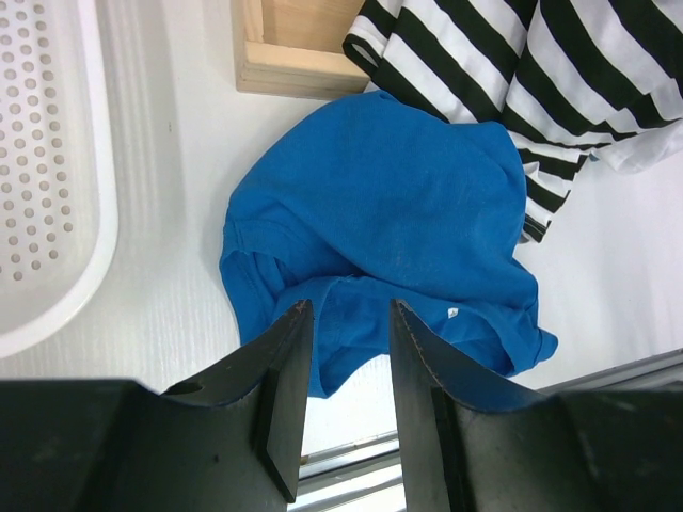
**Question:** Locate a small white tag with one point.
**Answer:** (x=454, y=313)

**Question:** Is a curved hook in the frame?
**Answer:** no

**Question:** Where in the image can you see a white basket?
**Answer:** (x=43, y=159)

